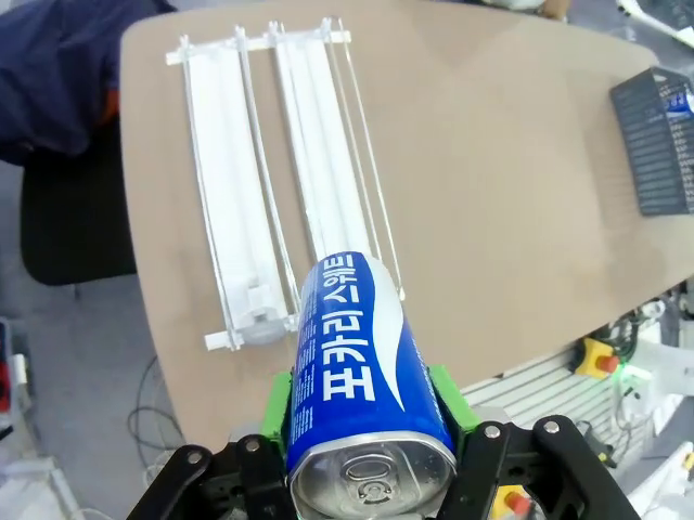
**Question:** point [73, 35] further than 10 in from cam
Return a boolean.
**Answer:** True

**Question:** point [56, 95] further than 20 in from cam
Return a boolean.
**Answer:** True

**Question:** point [51, 499] further than 20 in from cam
Return a boolean.
**Answer:** True

**Question:** point [145, 92] further than 30 in from cam
Return a boolean.
**Answer:** False

**Question:** point [613, 411] further than 20 in from cam
Return a boolean.
**Answer:** True

**Question:** point [179, 78] further than 22 in from cam
Return a boolean.
**Answer:** False

